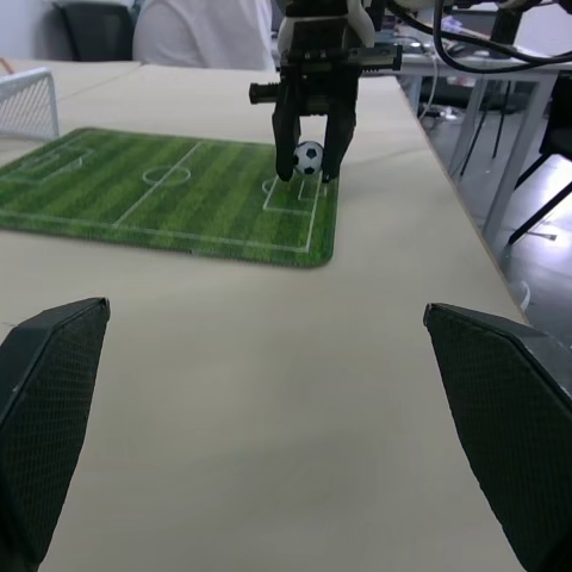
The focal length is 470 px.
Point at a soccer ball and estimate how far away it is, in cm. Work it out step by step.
Location: (309, 154)
Edges: (308, 141), (308, 174)
Size in pixels = 174 - 141 = 33 px
Real size ≈ 2.2 cm
Distance from the camera = focal length × real size / size in pixels = 470 × 2.2 / 33 = 31.3 cm
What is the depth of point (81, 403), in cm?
8.4
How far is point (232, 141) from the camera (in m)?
0.401
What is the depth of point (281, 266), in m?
0.227
